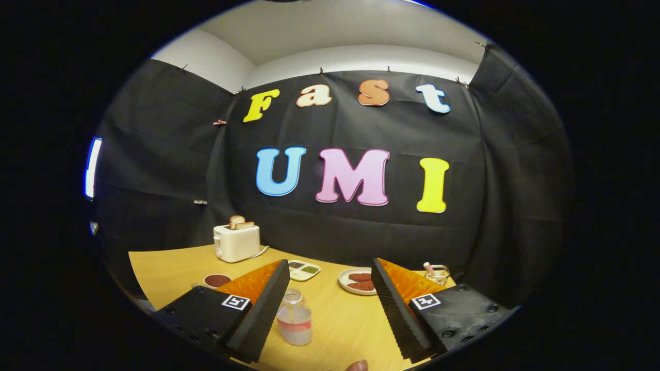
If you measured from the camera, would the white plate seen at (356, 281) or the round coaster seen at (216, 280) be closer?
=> the round coaster
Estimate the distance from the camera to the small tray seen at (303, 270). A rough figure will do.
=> ~57 centimetres
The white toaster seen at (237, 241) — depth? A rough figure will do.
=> ~57 centimetres
